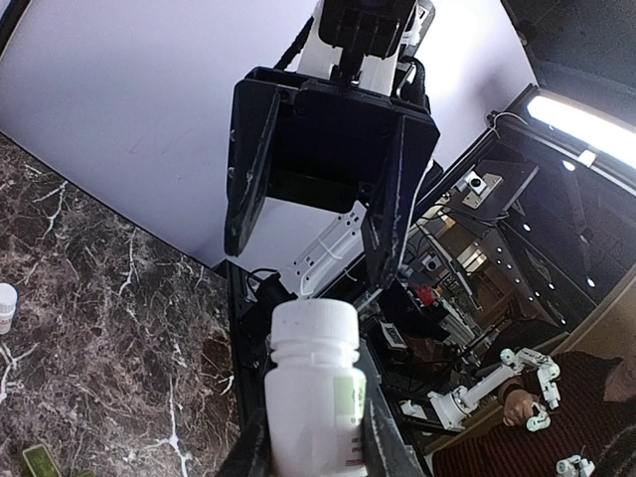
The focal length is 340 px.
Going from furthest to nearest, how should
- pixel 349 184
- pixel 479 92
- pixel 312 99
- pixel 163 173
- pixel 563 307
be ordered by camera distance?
pixel 563 307 → pixel 479 92 → pixel 163 173 → pixel 349 184 → pixel 312 99

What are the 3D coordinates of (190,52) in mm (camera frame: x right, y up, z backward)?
(-225, 355, -551)

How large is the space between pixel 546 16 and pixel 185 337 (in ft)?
10.98

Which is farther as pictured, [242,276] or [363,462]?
[242,276]

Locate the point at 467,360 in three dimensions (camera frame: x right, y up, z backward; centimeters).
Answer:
(203.4, -154.3, -388.7)

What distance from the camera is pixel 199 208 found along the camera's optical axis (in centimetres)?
72.9

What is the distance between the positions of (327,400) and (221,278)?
690 mm

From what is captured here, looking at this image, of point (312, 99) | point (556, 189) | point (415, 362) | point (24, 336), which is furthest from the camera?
point (556, 189)

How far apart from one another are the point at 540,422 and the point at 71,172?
135.2 cm

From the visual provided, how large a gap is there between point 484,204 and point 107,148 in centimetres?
89.4

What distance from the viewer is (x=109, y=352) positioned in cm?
38.5

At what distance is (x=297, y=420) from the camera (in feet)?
0.25

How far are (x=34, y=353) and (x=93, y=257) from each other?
0.22m

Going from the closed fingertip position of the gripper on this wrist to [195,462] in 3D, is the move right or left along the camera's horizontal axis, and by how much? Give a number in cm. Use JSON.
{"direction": "left", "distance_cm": 14.8}

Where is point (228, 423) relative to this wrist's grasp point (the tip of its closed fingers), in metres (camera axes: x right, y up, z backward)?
(-0.123, -0.218, -0.354)

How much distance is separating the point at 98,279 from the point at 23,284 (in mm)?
132

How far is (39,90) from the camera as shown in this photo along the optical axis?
1.615ft

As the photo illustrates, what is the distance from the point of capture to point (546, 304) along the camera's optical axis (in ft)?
14.18

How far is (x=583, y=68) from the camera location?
2.04 metres

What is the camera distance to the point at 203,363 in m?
0.51

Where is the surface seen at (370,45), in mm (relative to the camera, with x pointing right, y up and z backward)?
(26, 82, -126)

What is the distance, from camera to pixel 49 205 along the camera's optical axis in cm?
46.5

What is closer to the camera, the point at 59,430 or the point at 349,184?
the point at 349,184

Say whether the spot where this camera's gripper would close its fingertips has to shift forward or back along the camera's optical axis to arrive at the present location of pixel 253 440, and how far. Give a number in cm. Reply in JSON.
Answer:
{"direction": "back", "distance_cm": 2.0}

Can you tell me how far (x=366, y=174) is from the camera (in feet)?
0.59

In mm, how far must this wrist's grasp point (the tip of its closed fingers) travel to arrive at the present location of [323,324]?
32

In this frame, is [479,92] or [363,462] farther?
[479,92]
